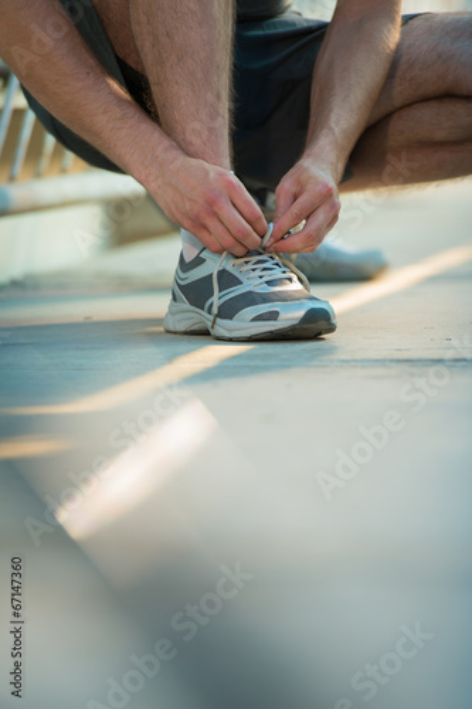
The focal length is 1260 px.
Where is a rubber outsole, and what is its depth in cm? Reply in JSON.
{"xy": [291, 332], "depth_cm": 191.4}
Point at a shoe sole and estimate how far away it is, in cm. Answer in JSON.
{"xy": [248, 329], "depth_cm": 192.1}
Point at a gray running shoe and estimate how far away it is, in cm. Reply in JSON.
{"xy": [245, 299], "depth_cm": 192.4}
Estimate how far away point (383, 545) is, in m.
1.27
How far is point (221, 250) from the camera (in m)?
1.97
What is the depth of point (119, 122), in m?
1.97
